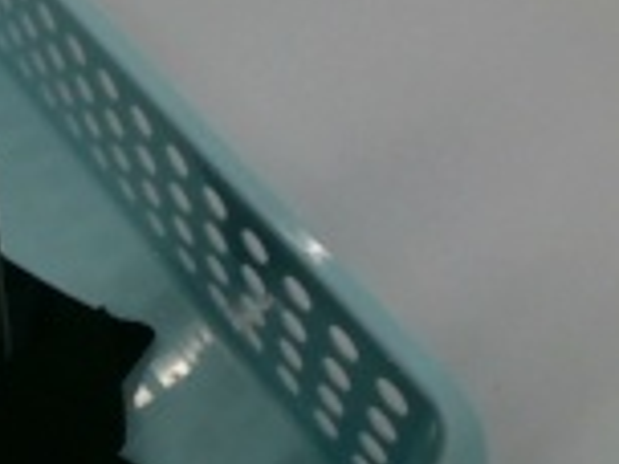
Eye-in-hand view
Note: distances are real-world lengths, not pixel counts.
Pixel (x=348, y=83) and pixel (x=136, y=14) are 8.8 cm apart.
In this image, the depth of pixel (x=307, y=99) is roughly 31.9 cm.
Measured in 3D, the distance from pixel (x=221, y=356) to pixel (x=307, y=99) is 10.4 cm.
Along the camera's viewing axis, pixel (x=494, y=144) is 30.9 cm out.
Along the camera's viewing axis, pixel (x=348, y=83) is 32.3 cm out.
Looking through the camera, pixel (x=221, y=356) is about 26.2 cm away.
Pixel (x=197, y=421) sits 25.5 cm from the camera.
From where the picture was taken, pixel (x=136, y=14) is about 33.9 cm away.
